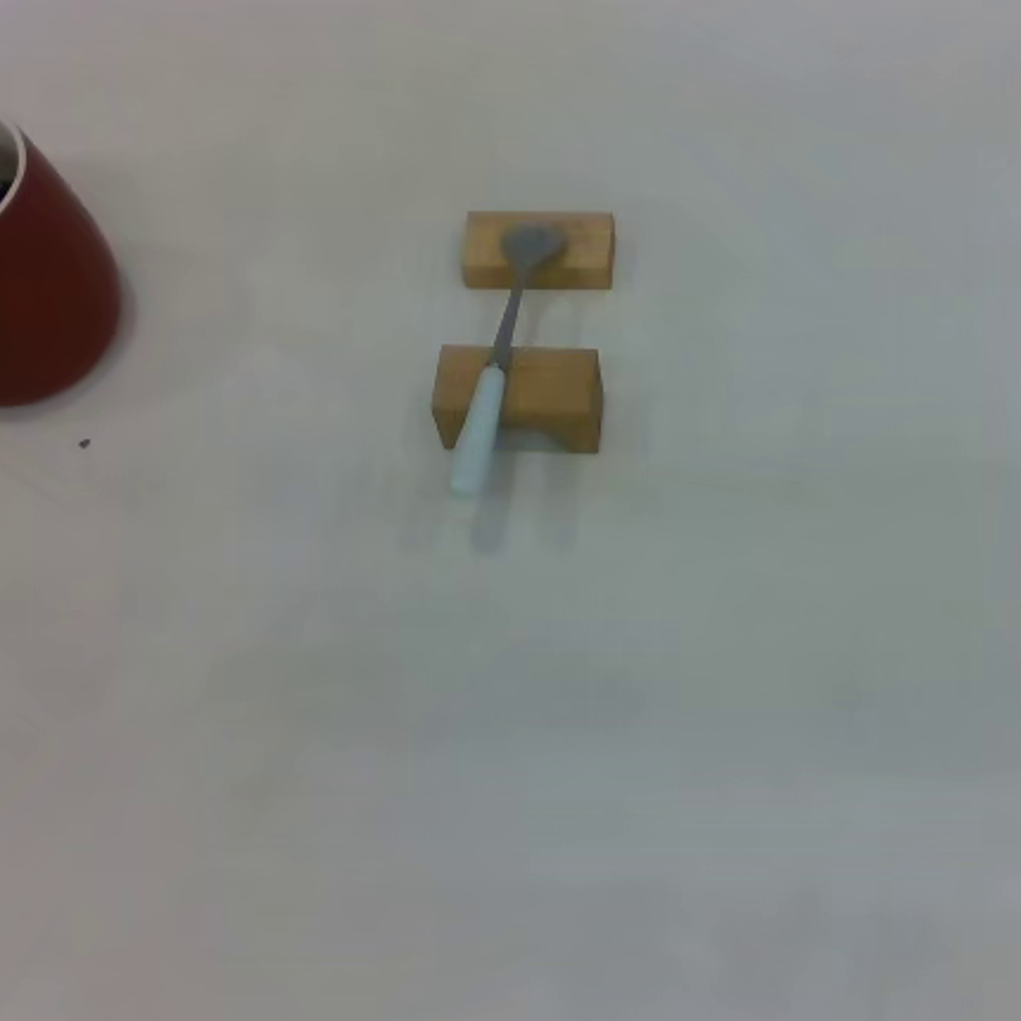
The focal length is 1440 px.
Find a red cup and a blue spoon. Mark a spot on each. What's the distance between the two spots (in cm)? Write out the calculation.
Red cup: at (5, 293), depth ≈ 53.2 cm
Blue spoon: at (495, 385), depth ≈ 52.7 cm
Gap across the image ≈ 18.1 cm
Depth gap = 53.2 - 52.7 = 0.5 cm
Straight-line distance = √(gap across the image² + depth gap²) = √(18.1² + 0.5²) = 18.1 cm
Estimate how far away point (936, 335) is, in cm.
58.1
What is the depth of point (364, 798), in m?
0.494
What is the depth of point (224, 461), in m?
0.564
